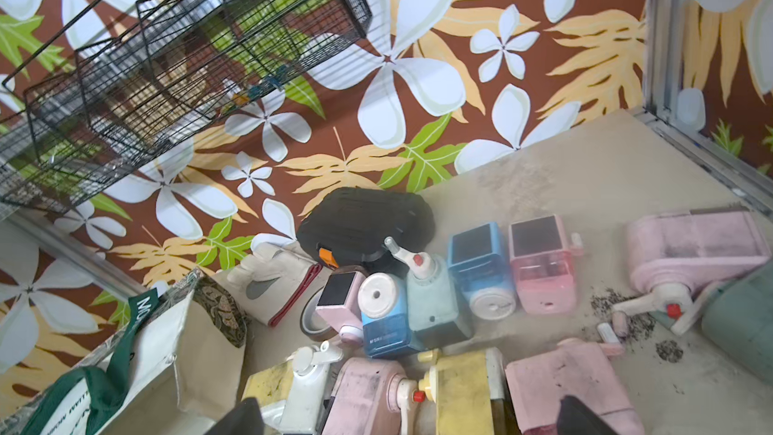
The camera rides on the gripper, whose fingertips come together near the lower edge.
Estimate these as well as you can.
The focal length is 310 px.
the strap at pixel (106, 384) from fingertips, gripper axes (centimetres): 31.9 to the left; 18.6 down; 16.2 forward
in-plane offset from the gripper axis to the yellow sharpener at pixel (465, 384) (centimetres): 4.9 to the right; 13.9 down
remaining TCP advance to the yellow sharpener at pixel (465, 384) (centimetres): 12.7
